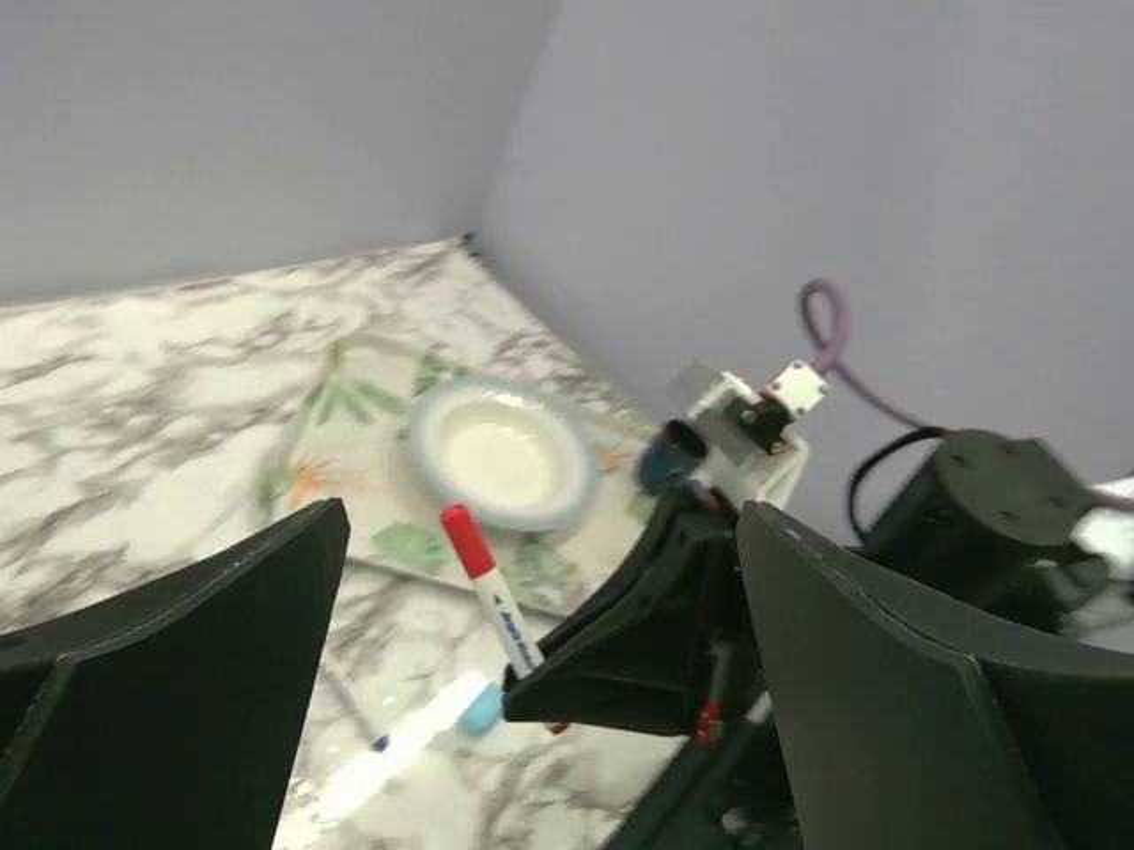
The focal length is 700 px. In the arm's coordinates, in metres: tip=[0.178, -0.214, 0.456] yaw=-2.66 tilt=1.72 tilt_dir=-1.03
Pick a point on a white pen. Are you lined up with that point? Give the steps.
White pen: at (458, 523)
Spot straight below the gripper: below the picture
Error right in the picture: about 0.002 m
Error up in the picture: about 0.088 m
Picture right, in the arm's axes = (cos(yaw), sin(yaw)) = (cos(-2.66), sin(-2.66)) = (-0.886, -0.463)
Picture up, in the arm's axes = (-sin(yaw), cos(yaw)) = (0.463, -0.886)
Move = error right * picture right + error up * picture up = 0.002 * (-0.886, -0.463) + 0.088 * (0.463, -0.886) = (0.039, -0.079) m
Goal = tip + move = (0.178, -0.214) + (0.039, -0.079) = (0.217, -0.293) m
Distance to move = sqrt(0.039^2 + (-0.079)^2) = 0.088 m
Lined up (within 0.02 m)? 0.088 >= 0.02, so no
